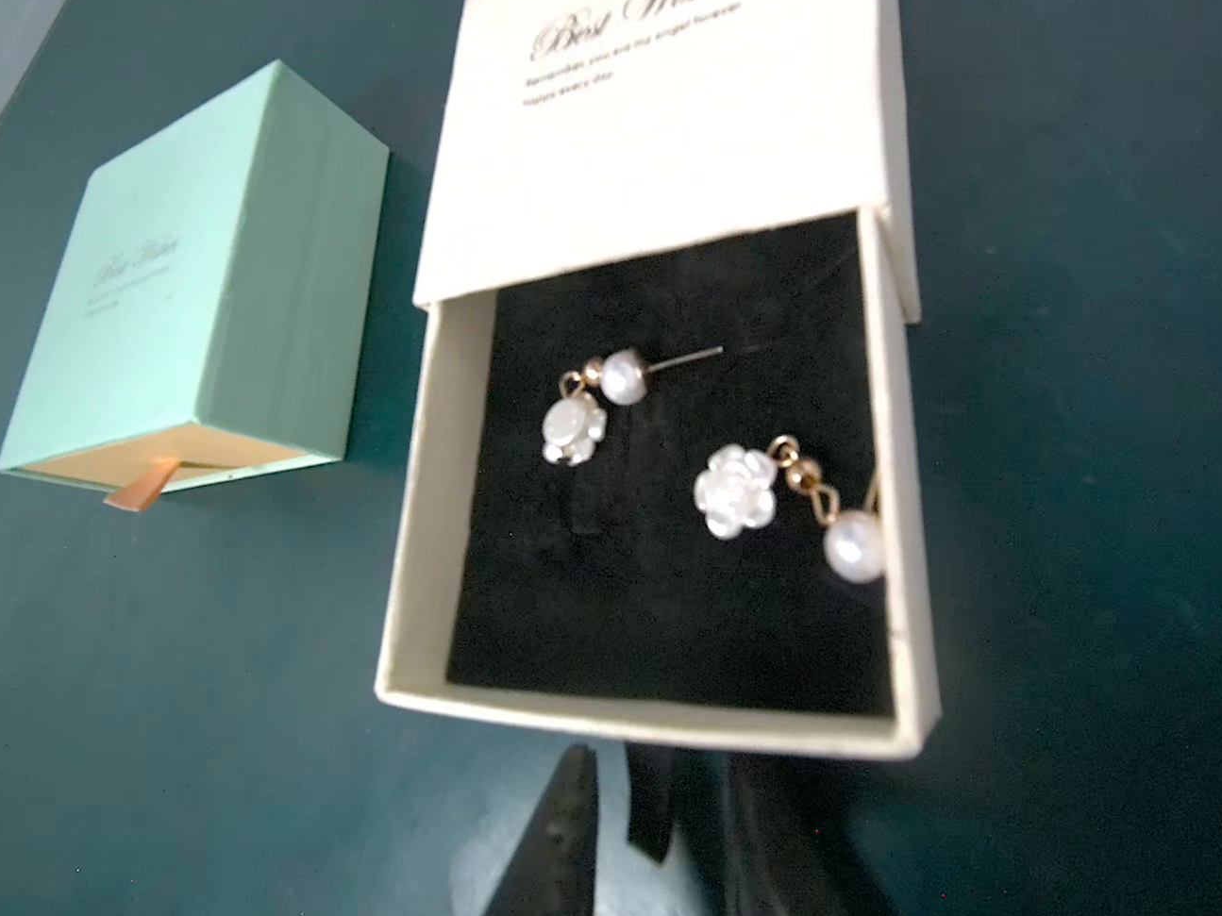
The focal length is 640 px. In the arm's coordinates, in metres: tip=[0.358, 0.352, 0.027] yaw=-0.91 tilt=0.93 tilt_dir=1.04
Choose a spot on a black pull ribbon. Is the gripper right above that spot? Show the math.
Black pull ribbon: pixel (649, 810)
Where the gripper would land: (672, 781)
Error right in the image: about -0.003 m
Error up in the image: about -0.004 m
Image right, in the arm's axes = (cos(yaw), sin(yaw)) = (cos(-0.91), sin(-0.91)) = (0.614, -0.790)
Image up, in the arm's axes = (-sin(yaw), cos(yaw)) = (0.790, 0.614)
Move = error right * image right + error up * image up = -0.003 * (0.614, -0.790) + (-0.004) * (0.790, 0.614) = (-0.005, 0.000) m
New position = tip + move = (0.358, 0.352) + (-0.005, 0.000) = (0.353, 0.352) m
Distance to move = sqrt((-0.005)^2 + 0.000^2) = 0.005 m
Lined up (within 0.02 m)? 0.005 < 0.02, so yes
